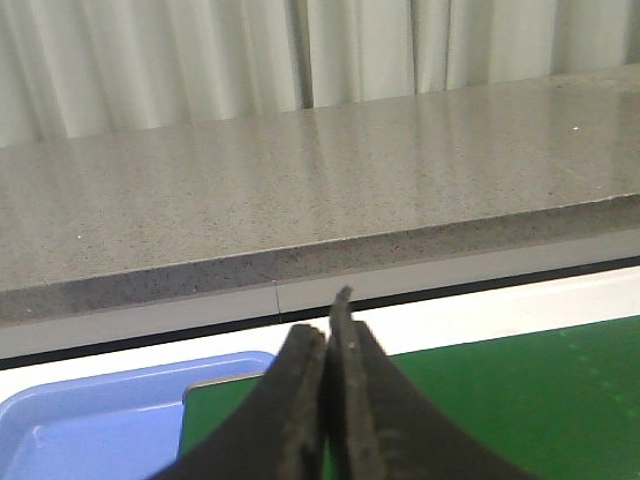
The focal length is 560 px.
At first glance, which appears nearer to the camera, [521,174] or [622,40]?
[521,174]

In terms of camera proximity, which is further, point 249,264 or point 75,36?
point 75,36

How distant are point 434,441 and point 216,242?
56.7cm

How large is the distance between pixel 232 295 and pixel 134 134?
65.8cm

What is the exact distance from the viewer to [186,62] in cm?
115.3

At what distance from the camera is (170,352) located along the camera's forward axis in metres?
0.609

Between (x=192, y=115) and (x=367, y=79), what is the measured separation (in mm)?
381

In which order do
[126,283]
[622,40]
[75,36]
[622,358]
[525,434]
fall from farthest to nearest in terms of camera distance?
[622,40], [75,36], [126,283], [622,358], [525,434]

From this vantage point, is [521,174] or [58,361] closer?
[58,361]

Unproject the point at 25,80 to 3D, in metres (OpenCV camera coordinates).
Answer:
(-0.574, -0.312, 1.116)

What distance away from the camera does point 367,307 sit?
0.649 meters

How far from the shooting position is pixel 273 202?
721mm

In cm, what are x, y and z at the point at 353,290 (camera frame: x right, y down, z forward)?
(3.8, 5.6, 63.6)

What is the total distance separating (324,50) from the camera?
1.159 metres

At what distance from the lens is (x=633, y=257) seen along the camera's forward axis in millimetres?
665

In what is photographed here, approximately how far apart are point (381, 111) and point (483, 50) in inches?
12.14

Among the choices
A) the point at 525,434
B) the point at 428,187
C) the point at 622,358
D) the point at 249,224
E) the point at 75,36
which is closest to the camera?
the point at 525,434

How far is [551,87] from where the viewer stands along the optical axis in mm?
1117

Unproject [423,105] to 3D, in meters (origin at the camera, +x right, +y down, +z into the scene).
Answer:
(0.205, -0.265, 1.109)

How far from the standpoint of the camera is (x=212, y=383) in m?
0.449

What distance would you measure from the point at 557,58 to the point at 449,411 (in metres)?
1.070

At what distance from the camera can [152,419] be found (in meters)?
0.522

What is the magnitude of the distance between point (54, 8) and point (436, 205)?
83.5 centimetres
